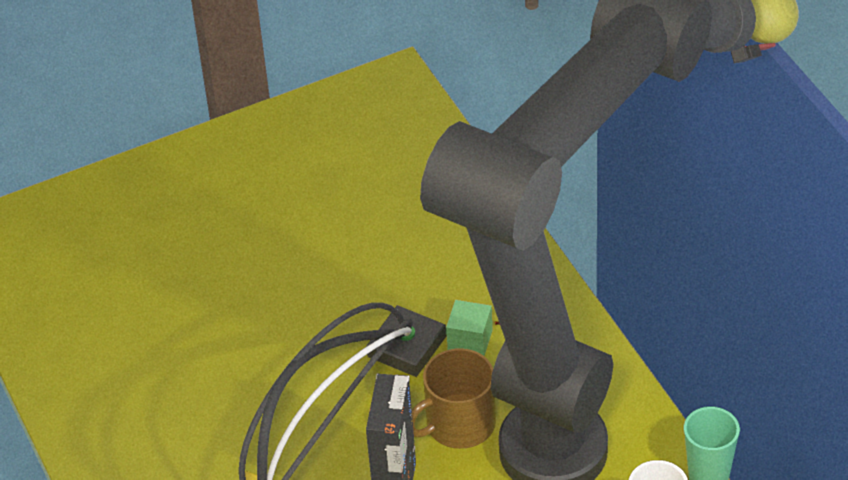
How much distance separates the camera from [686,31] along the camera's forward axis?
9.433ft

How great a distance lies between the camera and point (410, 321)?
3070mm

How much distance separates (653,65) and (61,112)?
224.5cm

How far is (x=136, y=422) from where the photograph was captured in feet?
10.133

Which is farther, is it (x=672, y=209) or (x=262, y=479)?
(x=672, y=209)

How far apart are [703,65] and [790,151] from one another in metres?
0.226

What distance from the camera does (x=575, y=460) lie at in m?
2.970

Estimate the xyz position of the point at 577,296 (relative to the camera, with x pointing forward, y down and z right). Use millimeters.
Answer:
(3197, 74, 200)

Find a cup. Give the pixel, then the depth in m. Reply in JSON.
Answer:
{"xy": [710, 443], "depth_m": 2.961}

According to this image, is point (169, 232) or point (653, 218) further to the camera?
point (653, 218)

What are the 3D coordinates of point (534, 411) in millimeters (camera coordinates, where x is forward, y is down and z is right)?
(2896, 203, 131)

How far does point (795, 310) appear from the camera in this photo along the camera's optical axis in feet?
11.182

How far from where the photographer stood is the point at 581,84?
2.681 meters

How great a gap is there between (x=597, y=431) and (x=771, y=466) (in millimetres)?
777

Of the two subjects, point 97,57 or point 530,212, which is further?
point 97,57

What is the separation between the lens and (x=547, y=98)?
2.637 meters

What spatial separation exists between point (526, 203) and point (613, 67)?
1.051 ft

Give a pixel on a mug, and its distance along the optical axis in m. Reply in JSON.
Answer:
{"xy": [457, 399], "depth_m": 3.084}

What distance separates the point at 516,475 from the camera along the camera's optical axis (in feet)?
9.771
